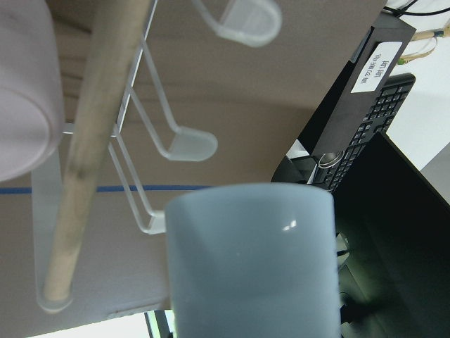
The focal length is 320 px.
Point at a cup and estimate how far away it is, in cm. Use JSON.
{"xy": [252, 260], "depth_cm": 9.7}
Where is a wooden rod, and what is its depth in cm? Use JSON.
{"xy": [117, 29], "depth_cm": 9.3}
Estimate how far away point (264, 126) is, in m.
0.415
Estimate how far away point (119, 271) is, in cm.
53.8
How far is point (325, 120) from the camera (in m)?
0.521
